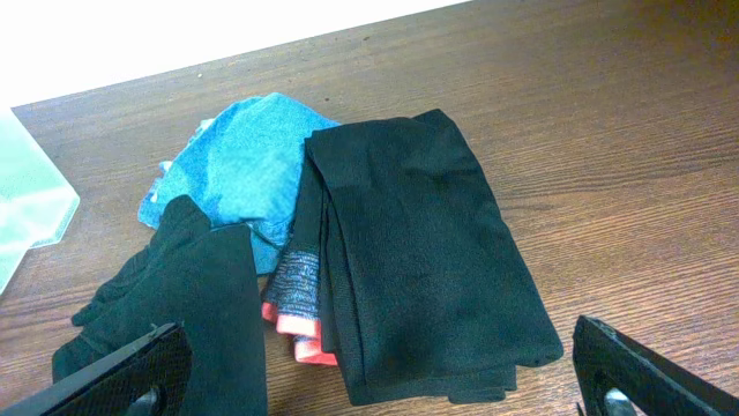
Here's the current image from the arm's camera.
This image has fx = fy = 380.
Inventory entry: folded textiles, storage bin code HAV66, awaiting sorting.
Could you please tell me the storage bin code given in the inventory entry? HAV66
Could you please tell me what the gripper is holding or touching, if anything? It doesn't appear to be holding anything.
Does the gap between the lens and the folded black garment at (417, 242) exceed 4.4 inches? Yes
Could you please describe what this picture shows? Several folded or crumpled pieces of fabric, some black, one blue and one patterned with pinkish-red edges, lie on a brown wood-grain surface, with parts of a gripper visible at the bottom edge.
